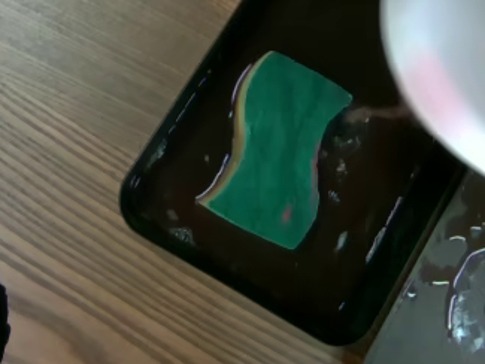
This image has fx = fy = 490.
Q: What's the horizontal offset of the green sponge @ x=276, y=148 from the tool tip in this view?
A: Right: 2 cm
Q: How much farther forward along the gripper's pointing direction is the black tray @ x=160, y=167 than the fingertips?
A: Approximately 21 cm
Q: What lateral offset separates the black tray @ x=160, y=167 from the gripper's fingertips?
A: Left: 6 cm
